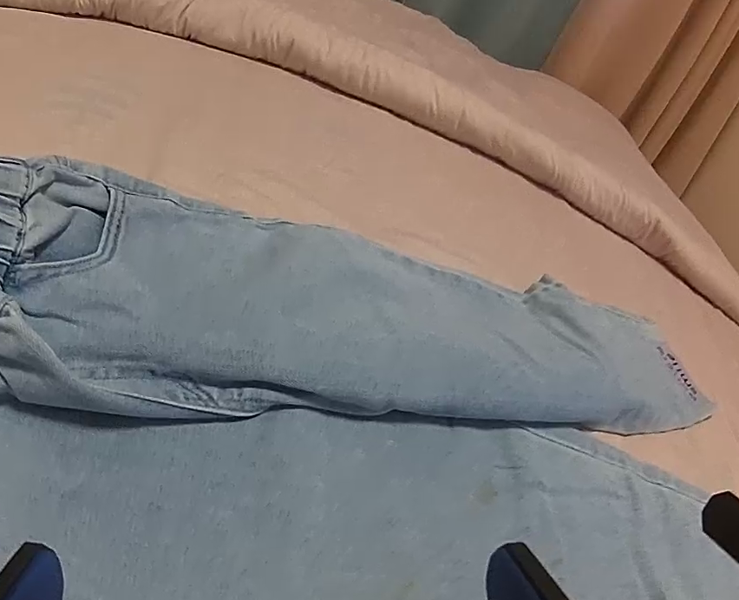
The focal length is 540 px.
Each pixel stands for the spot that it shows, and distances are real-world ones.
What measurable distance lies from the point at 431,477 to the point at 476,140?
23.47 inches

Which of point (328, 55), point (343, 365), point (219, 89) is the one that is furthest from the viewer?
point (328, 55)

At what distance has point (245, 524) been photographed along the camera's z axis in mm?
164

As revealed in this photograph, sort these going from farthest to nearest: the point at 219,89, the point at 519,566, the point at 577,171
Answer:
the point at 577,171 > the point at 219,89 > the point at 519,566

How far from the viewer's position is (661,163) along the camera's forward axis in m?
1.613

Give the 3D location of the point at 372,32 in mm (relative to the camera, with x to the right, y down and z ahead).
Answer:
(21, -428, 775)

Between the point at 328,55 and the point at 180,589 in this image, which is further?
the point at 328,55

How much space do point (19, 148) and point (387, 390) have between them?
0.917ft

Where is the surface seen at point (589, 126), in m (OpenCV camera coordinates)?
(0.548, -0.442, 1.190)

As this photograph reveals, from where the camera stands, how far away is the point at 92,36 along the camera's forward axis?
1.688ft

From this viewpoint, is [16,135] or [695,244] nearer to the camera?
[16,135]

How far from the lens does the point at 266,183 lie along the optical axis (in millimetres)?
382

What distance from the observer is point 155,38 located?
58.3 cm

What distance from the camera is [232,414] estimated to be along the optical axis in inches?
7.69

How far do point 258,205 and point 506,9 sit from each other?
4.269ft

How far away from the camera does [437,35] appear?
115.3cm

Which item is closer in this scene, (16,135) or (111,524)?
(111,524)

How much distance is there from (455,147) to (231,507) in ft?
2.086

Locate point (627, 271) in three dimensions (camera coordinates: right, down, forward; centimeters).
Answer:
(36.4, -5.3, 69.0)

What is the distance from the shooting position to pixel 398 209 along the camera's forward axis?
45.1 centimetres

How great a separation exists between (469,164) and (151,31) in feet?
1.469

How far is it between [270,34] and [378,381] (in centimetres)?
56.0

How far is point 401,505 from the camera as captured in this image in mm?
205
